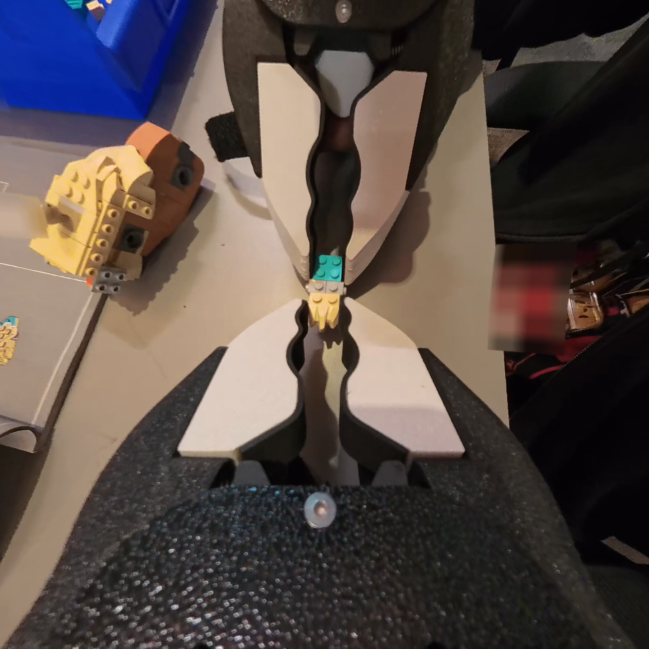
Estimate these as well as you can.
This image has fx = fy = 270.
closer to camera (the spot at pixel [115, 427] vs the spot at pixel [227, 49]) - the spot at pixel [227, 49]
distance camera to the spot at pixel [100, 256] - 14.1 centimetres
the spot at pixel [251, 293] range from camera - 17.6 centimetres
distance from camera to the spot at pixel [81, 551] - 4.7 centimetres
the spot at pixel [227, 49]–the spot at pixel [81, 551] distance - 15.9 centimetres
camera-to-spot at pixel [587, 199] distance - 18.2 centimetres
